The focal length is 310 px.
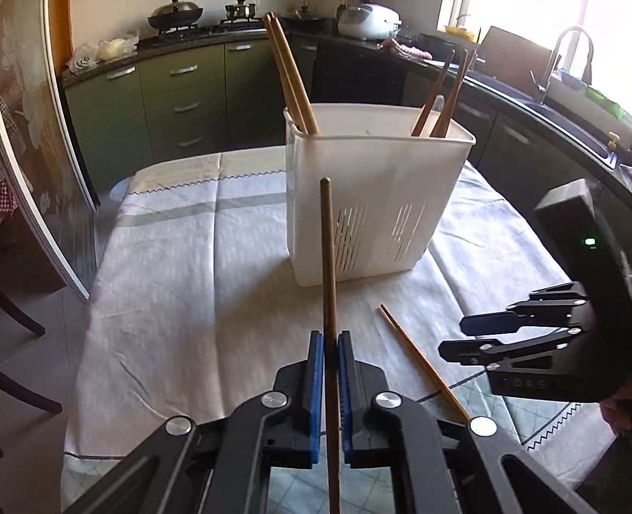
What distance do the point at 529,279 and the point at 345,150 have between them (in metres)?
0.31

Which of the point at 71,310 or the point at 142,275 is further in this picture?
the point at 71,310

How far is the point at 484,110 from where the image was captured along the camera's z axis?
77.9cm

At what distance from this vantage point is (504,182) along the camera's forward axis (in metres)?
0.83

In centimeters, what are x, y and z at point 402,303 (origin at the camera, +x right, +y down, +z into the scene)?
(8.4, 4.5, 28.7)

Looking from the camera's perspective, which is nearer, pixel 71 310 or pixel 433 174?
pixel 433 174

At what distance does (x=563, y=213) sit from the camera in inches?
4.13

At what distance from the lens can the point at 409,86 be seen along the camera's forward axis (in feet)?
3.24

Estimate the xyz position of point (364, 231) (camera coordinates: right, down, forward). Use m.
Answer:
(0.040, -0.021, 0.248)

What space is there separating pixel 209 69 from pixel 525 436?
5.877 ft

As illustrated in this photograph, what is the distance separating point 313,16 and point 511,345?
2.05 m

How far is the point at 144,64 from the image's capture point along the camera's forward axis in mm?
1101

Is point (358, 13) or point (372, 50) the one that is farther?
point (358, 13)

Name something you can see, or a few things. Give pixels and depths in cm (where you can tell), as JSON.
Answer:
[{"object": "wooden chopstick", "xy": [329, 259]}, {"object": "white holder", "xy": [370, 190], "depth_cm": 21.6}, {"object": "tablecloth", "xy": [182, 264], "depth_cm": 30.0}]

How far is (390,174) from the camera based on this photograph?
207mm

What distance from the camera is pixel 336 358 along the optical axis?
0.375 feet

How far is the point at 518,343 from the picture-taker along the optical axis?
6.07 inches

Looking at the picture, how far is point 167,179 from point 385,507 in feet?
1.55
